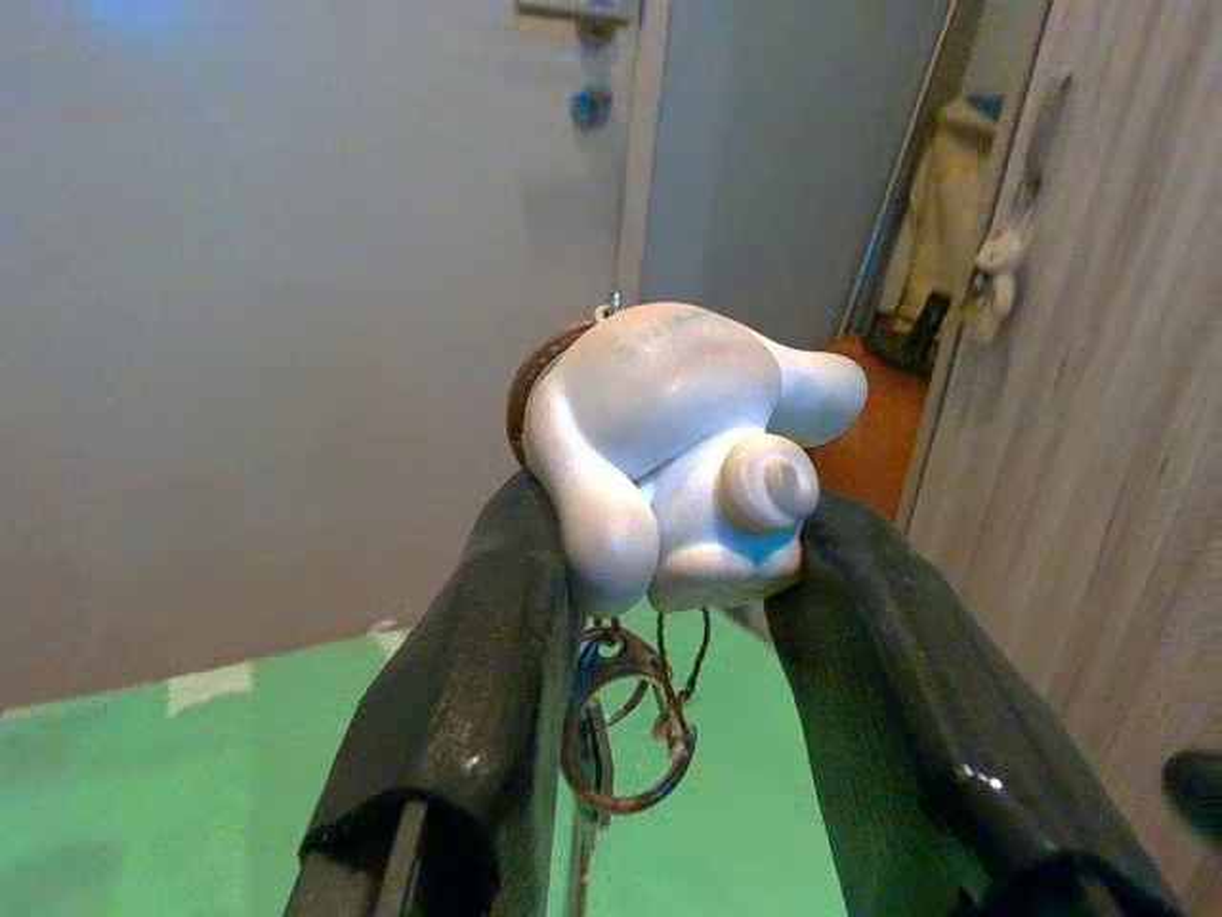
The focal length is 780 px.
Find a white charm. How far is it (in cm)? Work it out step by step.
Location: (669, 428)
Edges: (623, 611), (725, 317)
Span in pixels = sqrt((725 - 623)**2 + (611 - 317)**2) = 311 px
Physical span ~ 3.8 cm
Distance from the camera = focal length * physical span / span in pixels = 780 * 3.8 / 311 = 9.5 cm
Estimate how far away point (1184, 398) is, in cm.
69.4
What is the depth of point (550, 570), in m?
0.08
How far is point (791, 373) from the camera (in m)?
0.10
